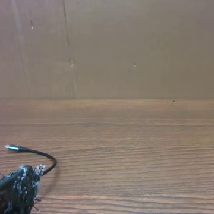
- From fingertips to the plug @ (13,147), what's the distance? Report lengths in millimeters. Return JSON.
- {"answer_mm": 398}
